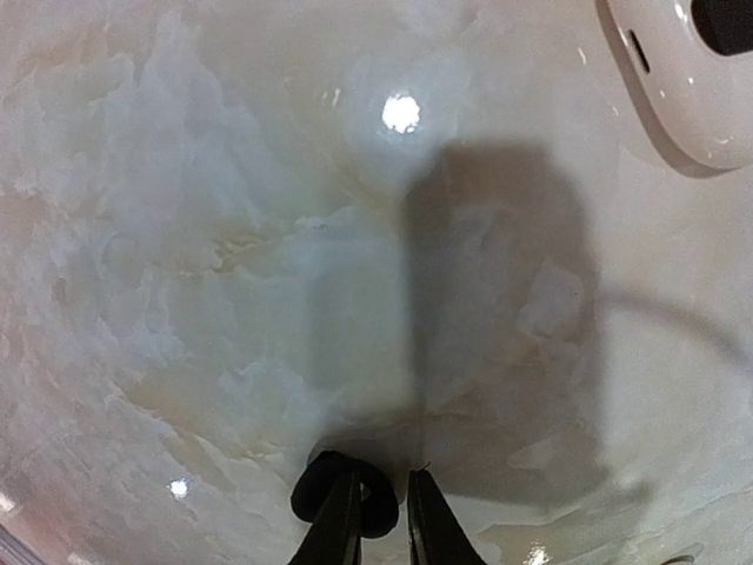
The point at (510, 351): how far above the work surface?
0.0 centimeters
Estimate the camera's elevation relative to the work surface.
8.2 centimeters
